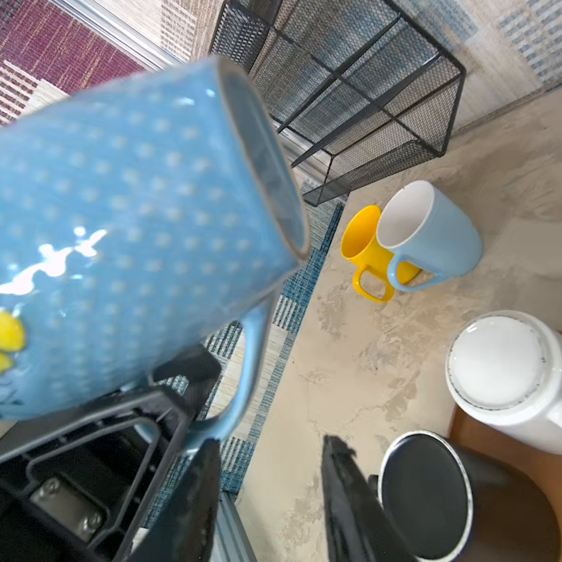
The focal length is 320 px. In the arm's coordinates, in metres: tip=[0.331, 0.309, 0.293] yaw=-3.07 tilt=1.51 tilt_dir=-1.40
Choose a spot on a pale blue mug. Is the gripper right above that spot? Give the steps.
Pale blue mug: at (430, 233)
Where the gripper would land: (267, 457)
Error right in the image ≈ 0.050 m
Error up in the image ≈ 0.258 m
Image right, in the arm's axes = (cos(yaw), sin(yaw)) = (cos(-3.07), sin(-3.07)) = (-0.997, -0.072)
Image up, in the arm's axes = (-sin(yaw), cos(yaw)) = (0.072, -0.997)
Move = error right × image right + error up × image up = 0.050 × (-0.997, -0.072) + 0.258 × (0.072, -0.997) = (-0.031, -0.261) m
Goal = tip + move = (0.331, 0.309) + (-0.031, -0.261) = (0.300, 0.048) m
Length of the move = √((-0.031)² + (-0.261)²) = 0.263 m
Lined up (within 0.02 m)? 0.263 ≥ 0.02, so no
